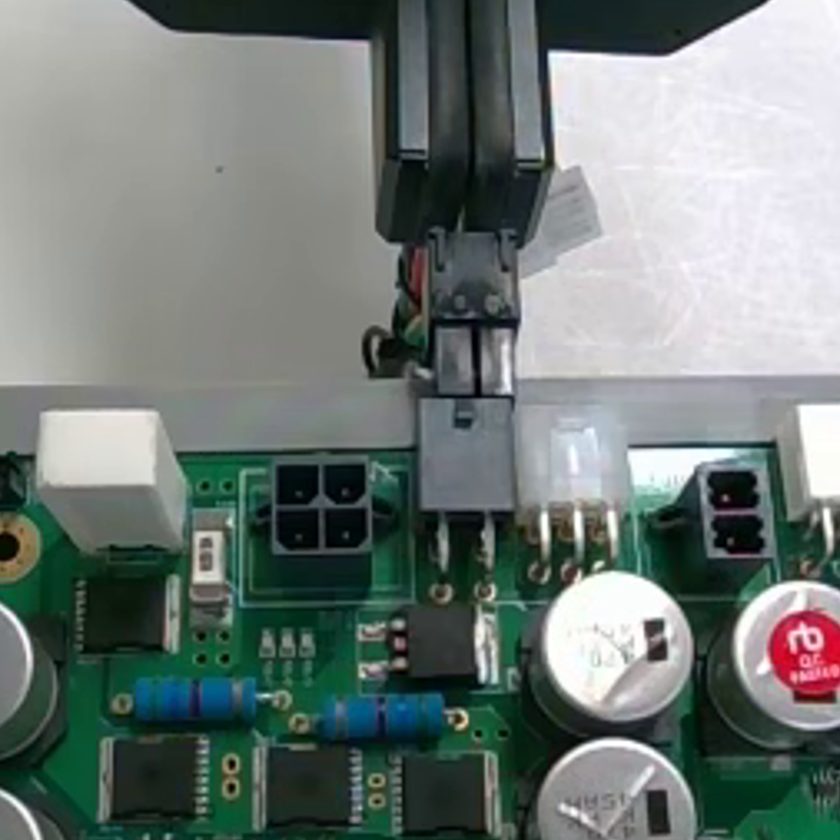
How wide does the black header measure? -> Approx. 0.013 metres
